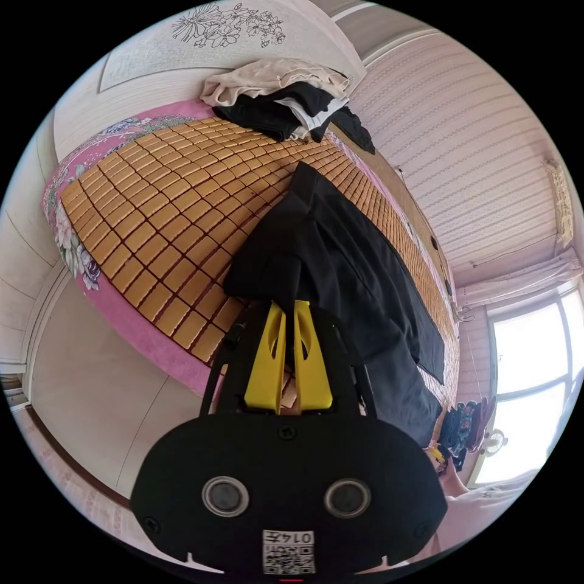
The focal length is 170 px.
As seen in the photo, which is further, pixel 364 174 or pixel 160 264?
pixel 364 174

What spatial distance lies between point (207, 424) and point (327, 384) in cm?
5.0

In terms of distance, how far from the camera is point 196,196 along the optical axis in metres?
0.21

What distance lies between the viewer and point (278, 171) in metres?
0.32

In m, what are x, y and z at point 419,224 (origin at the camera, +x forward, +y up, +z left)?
(1.101, 0.605, -1.035)

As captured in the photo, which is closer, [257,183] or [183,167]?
[183,167]

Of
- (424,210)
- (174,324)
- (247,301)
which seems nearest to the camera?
(174,324)

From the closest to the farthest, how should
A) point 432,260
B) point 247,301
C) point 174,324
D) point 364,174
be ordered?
point 174,324, point 247,301, point 364,174, point 432,260

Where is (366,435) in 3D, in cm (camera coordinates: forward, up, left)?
(4.3, -4.6, -2.5)

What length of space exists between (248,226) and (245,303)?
0.399ft

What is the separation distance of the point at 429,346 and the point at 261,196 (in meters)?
0.84

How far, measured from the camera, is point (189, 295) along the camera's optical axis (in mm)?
182

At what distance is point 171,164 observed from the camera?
18.7cm

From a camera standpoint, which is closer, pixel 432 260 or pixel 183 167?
pixel 183 167

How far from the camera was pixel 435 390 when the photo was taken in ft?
1.97

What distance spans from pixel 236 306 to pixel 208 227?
11.8 centimetres

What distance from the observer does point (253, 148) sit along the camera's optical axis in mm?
294

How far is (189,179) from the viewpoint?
0.664 ft

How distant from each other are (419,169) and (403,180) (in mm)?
237

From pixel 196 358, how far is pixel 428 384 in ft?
2.83

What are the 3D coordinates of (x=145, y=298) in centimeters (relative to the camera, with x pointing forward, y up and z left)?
(15.3, -0.1, 16.9)

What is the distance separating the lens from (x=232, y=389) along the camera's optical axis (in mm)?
63

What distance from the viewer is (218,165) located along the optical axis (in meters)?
0.24
